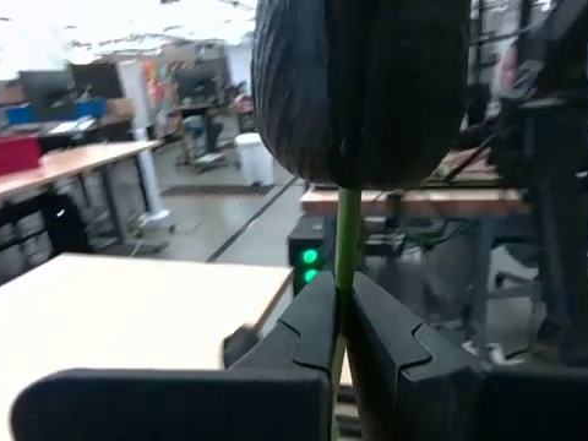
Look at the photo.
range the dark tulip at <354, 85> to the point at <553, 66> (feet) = 1.4
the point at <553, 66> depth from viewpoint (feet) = 1.3
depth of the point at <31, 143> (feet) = 8.6
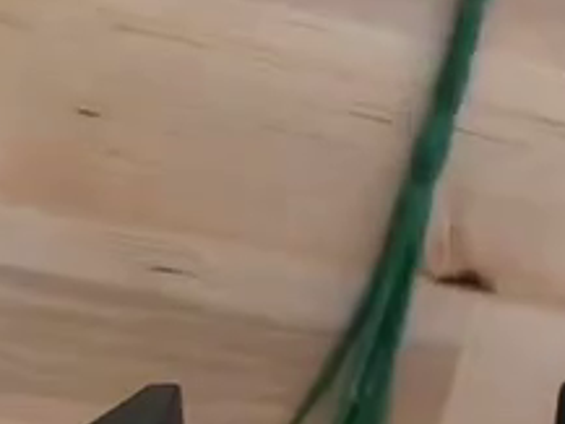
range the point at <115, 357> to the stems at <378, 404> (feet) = 0.2
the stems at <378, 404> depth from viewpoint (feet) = 0.6
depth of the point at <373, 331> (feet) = 0.6
